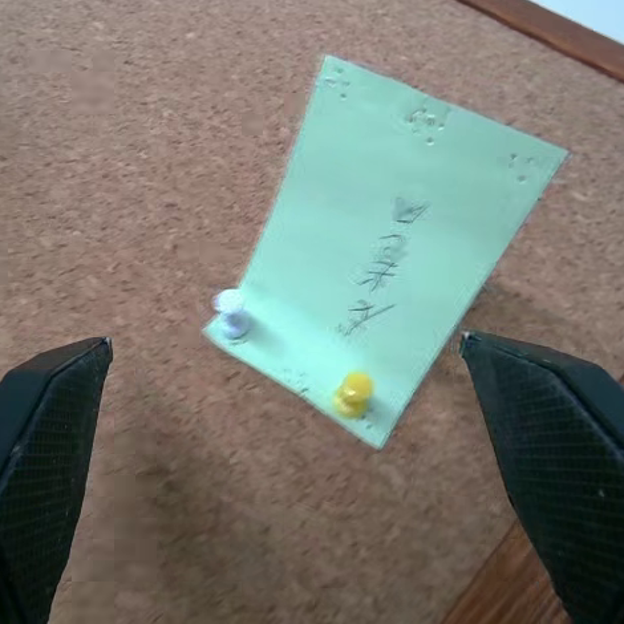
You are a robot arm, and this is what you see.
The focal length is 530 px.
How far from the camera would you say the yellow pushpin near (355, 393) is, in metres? 0.114 metres
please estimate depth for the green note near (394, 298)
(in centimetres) 12.4 centimetres
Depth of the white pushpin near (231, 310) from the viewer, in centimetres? 12.2 centimetres
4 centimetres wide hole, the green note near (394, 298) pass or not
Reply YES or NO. NO
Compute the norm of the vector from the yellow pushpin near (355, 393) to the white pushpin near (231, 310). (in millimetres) 34 millimetres
